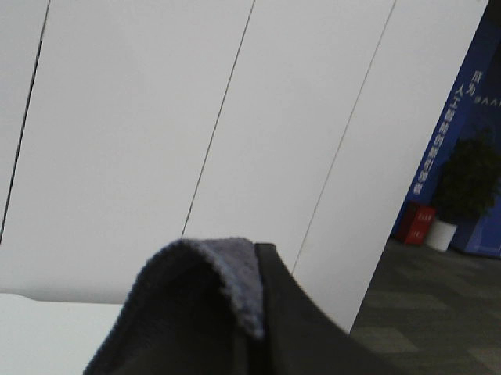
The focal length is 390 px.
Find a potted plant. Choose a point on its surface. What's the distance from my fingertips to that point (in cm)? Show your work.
Where the fingertips would meet: at (248, 272), depth: about 12.1 cm
Potted plant: at (462, 183), depth: about 498.2 cm
Forward = object depth - fingertip depth = 498.2 - 12.1 = 486.1 cm
Right of the fingertips: about 272.5 cm
Down from the fingertips: about 13.9 cm
Distance = sqrt(forward^2 + right^2 + down^2) = sqrt(486.1^2 + 272.5^2 + 13.9^2) = 557.4 cm
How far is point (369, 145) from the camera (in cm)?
118.3
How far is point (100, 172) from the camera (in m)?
0.90
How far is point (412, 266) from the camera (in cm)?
419.4
